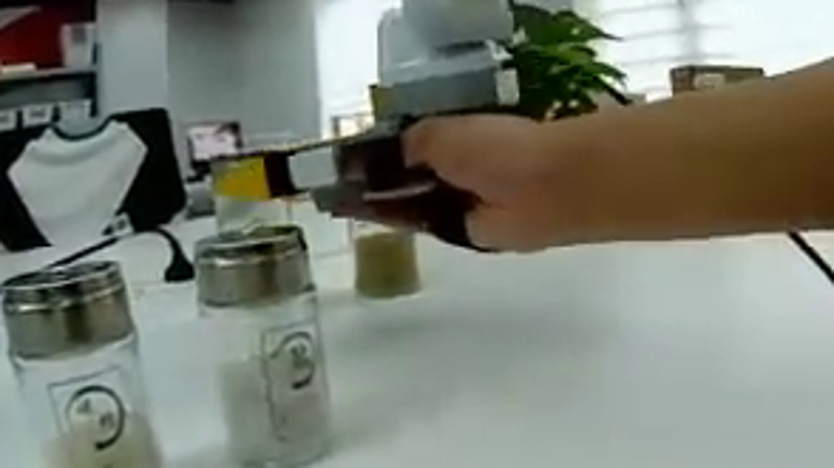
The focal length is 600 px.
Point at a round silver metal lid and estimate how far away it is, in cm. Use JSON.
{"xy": [251, 268], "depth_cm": 20.3}
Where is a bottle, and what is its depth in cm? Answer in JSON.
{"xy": [69, 324], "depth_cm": 15.5}
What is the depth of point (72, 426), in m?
0.154
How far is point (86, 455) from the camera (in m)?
0.157
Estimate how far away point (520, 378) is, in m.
0.282
